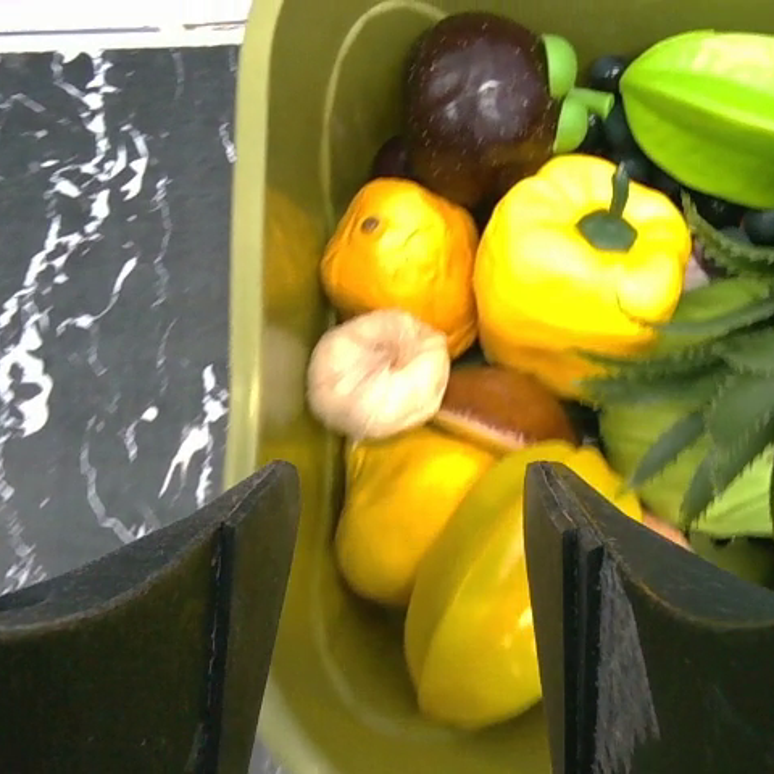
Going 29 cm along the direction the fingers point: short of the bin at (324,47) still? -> no
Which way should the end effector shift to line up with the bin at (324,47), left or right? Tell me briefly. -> With the gripper as reference, the bin at (324,47) sits to the left.
